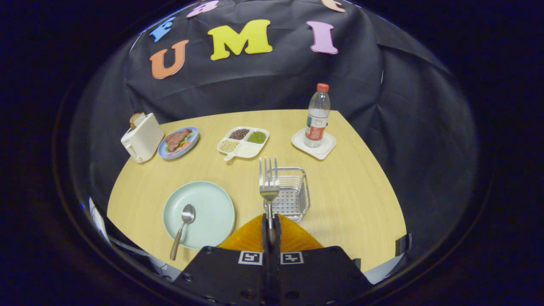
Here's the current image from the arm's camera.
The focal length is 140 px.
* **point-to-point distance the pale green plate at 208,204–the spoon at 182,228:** 10.3 centimetres.
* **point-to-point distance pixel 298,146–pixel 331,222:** 27.3 centimetres.
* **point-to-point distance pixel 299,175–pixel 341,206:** 14.4 centimetres.
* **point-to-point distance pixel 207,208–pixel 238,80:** 72.8 centimetres.
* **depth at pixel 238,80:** 63.6 centimetres.
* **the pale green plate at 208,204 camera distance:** 27.8 centimetres.
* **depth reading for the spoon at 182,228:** 21.0 centimetres.
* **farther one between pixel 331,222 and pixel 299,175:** Pixel 299,175.
